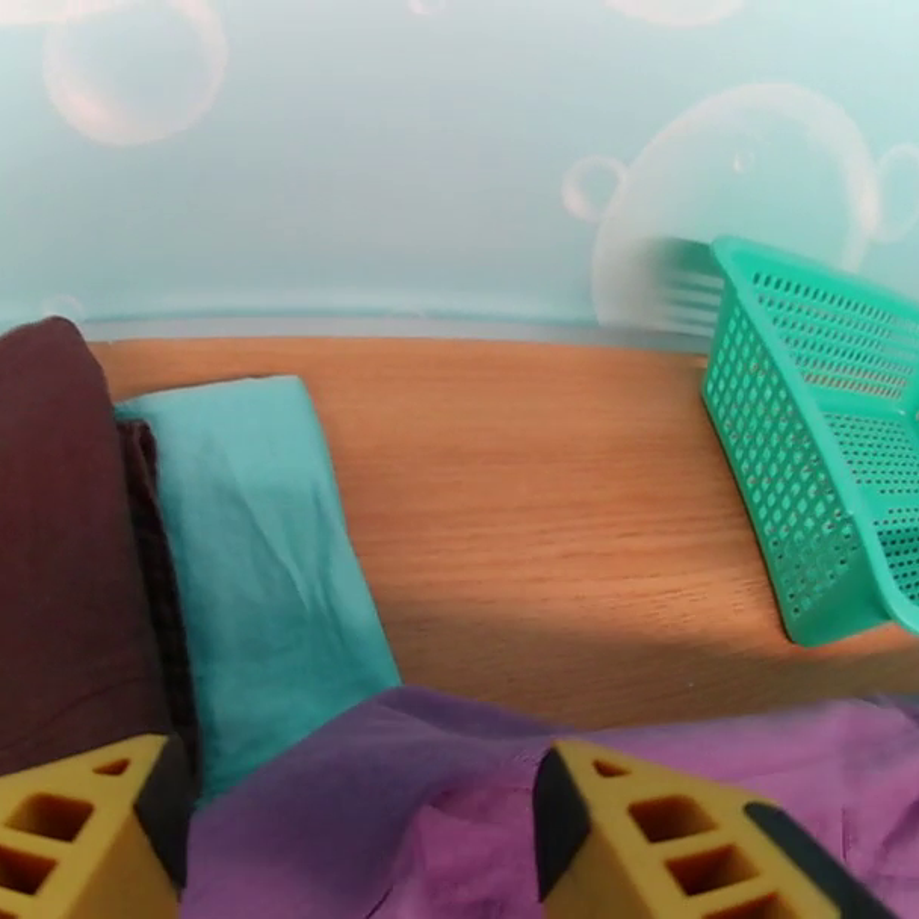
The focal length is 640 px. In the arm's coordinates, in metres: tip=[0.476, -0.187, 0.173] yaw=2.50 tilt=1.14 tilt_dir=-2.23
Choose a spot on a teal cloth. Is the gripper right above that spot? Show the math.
Teal cloth: pixel (254, 546)
Spot straight below the gripper: (351, 842)
Gap right in the image ~ -0.042 m
Gap up in the image ~ 0.113 m
Image right, in the arm's axes = (cos(yaw), sin(yaw)) = (cos(2.50), sin(2.50)) = (-0.801, 0.598)
Image up, in the arm's axes = (-sin(yaw), cos(yaw)) = (-0.598, -0.801)
Move = gap right * image right + gap up * image up = -0.042 * (-0.801, 0.598) + 0.113 * (-0.598, -0.801) = (-0.034, -0.116) m
Target = tip + move = (0.476, -0.187) + (-0.034, -0.116) = (0.442, -0.303) m
Distance to move = sqrt((-0.034)**2 + (-0.116)**2) = 0.121 m
Lined up (within 0.02 m)? 0.121 >= 0.02, so no
